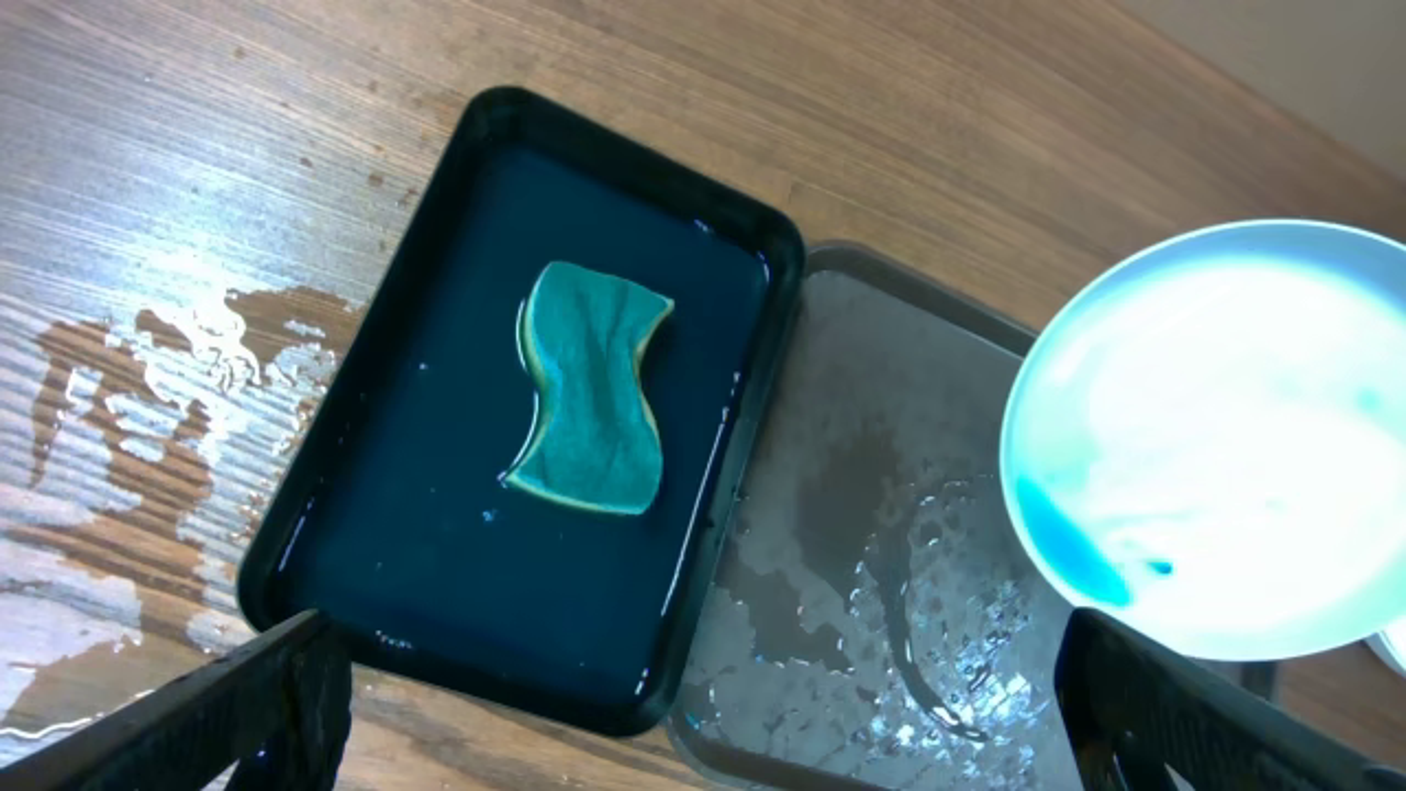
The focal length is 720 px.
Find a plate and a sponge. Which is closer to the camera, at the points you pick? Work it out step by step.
Plate: at (1231, 418), depth ≈ 29.3 cm
Sponge: at (587, 385), depth ≈ 33.7 cm
Comparison: 29.3 < 33.7
Answer: plate
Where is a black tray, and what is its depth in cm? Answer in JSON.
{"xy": [418, 330], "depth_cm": 34.6}
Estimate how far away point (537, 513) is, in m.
0.345
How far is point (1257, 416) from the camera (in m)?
0.292
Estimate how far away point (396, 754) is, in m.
0.313
